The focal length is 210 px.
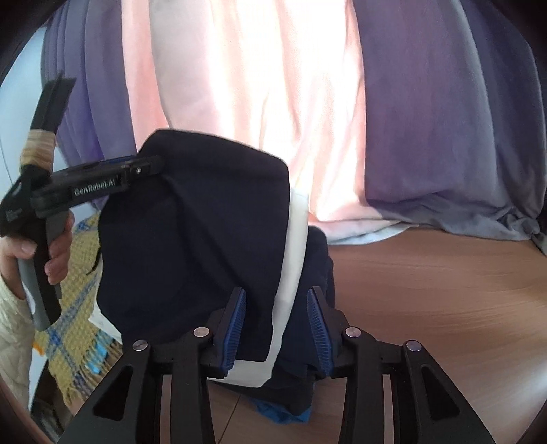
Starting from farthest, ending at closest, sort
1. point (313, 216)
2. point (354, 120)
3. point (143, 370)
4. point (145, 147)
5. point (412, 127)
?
point (313, 216) > point (354, 120) > point (412, 127) > point (145, 147) > point (143, 370)

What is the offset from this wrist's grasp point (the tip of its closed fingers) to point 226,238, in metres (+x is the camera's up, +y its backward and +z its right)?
(0.033, -0.013, -0.034)

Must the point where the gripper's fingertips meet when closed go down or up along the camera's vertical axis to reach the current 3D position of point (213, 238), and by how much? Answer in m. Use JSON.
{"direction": "up", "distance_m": 0.033}

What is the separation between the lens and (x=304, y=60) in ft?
0.647

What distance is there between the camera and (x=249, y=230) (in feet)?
0.500

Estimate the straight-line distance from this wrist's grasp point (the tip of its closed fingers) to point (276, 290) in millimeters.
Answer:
4

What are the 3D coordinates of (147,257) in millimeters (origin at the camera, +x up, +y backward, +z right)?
(-19, -137, -94)

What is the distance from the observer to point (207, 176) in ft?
0.536

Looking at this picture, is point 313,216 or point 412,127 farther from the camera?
point 313,216

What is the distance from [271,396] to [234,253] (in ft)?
0.397

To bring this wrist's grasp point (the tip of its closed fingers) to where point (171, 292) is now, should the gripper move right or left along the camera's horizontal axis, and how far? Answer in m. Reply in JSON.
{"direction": "left", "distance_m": 0.074}

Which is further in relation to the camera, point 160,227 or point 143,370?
point 160,227

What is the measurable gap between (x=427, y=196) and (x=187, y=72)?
44.9cm

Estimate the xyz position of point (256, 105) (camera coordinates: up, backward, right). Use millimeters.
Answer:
(190, -271, -25)

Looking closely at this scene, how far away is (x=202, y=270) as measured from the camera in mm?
138

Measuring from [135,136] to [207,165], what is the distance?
296 millimetres

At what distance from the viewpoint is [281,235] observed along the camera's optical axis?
0.159m

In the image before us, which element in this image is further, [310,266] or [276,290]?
[310,266]

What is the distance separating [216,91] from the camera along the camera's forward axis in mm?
242

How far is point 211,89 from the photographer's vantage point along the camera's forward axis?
23.6cm

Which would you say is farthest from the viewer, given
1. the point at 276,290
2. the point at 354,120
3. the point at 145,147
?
the point at 354,120

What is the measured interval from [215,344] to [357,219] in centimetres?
35.0

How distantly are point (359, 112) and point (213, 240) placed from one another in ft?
0.994

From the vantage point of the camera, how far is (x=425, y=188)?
27.0 centimetres

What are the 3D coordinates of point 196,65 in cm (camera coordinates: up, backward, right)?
(22.7, -20.3, -10.4)

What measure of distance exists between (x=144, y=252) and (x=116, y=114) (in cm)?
41.6

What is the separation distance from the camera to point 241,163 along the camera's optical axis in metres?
0.169
